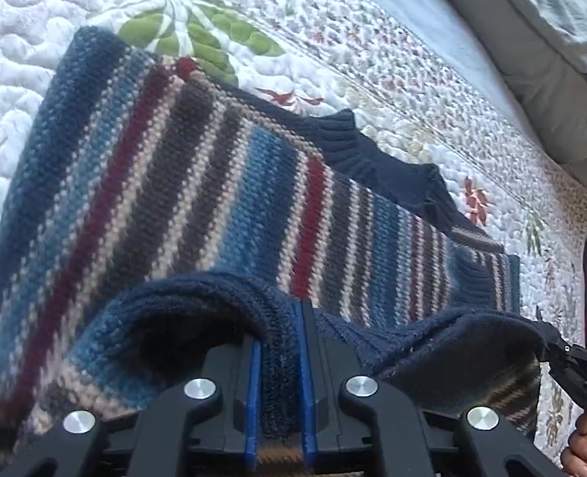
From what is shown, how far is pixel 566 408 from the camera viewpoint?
2.152ft

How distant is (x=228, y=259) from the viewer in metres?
0.18

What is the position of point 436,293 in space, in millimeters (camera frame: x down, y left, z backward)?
(46, -116, -304)

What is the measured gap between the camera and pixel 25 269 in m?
0.13

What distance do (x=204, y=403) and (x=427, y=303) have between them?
251 millimetres

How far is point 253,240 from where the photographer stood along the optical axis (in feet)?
0.64

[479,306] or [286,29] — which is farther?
[479,306]

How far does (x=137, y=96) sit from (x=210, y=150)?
0.150 ft

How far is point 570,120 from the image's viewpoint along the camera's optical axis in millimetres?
664

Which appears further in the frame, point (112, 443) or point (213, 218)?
point (213, 218)

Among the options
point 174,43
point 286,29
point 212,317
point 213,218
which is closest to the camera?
point 212,317

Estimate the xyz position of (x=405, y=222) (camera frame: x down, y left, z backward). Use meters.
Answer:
(-0.011, -0.086, -0.293)

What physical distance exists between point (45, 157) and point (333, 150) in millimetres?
196

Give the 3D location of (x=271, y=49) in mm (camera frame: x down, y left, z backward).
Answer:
(-144, 16, -275)

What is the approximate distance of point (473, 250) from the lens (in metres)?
0.40

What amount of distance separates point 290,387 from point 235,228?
0.335ft

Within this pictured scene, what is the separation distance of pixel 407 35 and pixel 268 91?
0.28m

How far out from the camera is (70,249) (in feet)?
0.46

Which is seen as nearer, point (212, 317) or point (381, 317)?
point (212, 317)

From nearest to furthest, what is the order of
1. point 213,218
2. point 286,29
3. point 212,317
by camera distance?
1. point 212,317
2. point 213,218
3. point 286,29

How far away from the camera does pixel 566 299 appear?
69.2 cm

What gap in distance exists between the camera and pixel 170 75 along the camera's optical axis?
18.0 centimetres

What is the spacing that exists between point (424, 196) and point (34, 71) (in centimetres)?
33.1
